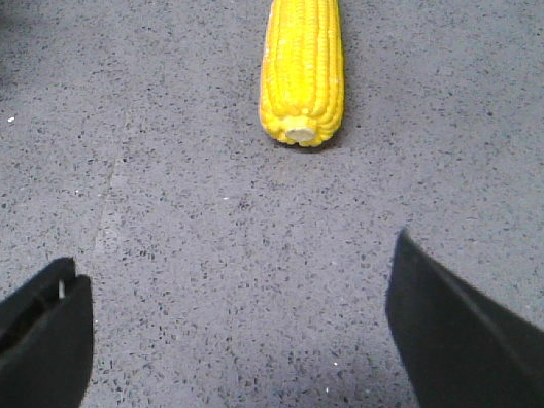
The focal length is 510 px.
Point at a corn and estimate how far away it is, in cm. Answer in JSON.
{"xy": [304, 44], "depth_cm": 31.1}
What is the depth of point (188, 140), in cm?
33.1
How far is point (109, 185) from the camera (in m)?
0.315
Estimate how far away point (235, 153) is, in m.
0.324
